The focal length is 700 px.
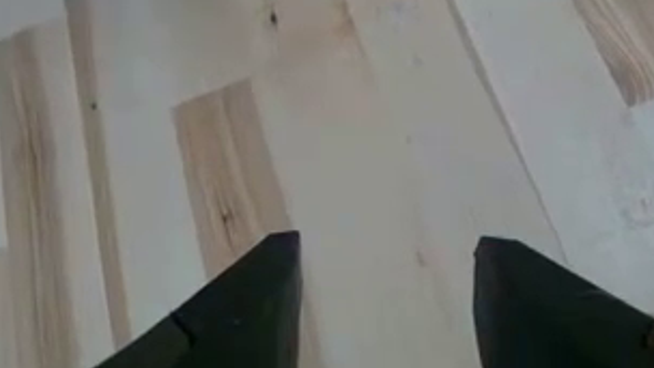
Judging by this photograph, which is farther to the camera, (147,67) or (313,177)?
(147,67)

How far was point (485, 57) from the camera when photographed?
285 millimetres

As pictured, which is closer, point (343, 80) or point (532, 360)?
point (532, 360)

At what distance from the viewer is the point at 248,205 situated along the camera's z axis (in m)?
0.29

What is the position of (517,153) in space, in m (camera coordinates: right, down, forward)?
(0.073, -0.012, 0.270)

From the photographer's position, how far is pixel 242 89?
308mm

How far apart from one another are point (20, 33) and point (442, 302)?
248 mm

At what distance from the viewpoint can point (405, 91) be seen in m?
0.29

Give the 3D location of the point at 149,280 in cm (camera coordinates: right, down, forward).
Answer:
(-7.3, 4.0, 29.0)

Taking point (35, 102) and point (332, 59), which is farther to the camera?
point (35, 102)

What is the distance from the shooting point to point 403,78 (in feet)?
0.95

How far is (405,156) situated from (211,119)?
0.288ft

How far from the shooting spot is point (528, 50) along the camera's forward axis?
0.28 metres

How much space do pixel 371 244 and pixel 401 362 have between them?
0.04 metres

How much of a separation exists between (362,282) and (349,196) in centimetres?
3.5

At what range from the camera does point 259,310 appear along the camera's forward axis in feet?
0.26

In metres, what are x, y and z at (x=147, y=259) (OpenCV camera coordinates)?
(-0.075, 0.031, 0.293)

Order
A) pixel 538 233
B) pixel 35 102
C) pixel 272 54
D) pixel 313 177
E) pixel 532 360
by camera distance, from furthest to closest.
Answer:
pixel 35 102
pixel 272 54
pixel 313 177
pixel 538 233
pixel 532 360

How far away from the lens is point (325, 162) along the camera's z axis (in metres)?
0.29

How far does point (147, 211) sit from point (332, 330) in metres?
0.10

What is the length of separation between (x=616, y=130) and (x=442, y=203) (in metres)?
0.07

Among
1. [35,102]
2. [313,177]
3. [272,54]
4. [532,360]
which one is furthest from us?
[35,102]

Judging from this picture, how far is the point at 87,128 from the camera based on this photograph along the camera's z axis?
0.32 metres
